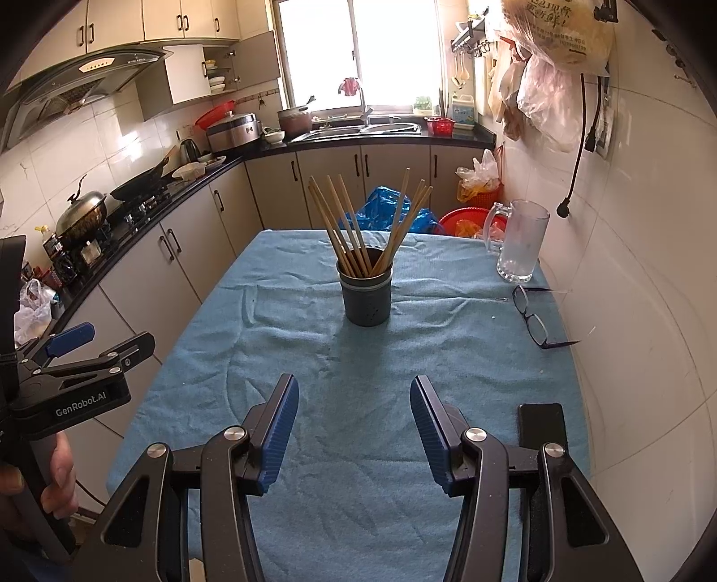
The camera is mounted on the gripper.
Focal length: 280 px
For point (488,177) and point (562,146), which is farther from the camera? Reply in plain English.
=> The more distant is point (488,177).
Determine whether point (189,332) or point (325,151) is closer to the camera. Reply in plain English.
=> Point (189,332) is in front.
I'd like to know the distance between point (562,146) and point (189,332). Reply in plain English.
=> 90.2 centimetres or so.
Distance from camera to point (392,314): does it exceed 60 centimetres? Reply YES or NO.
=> NO
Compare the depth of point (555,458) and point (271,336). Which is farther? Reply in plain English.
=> Point (271,336), by depth.
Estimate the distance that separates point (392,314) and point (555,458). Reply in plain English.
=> approx 39.6 centimetres
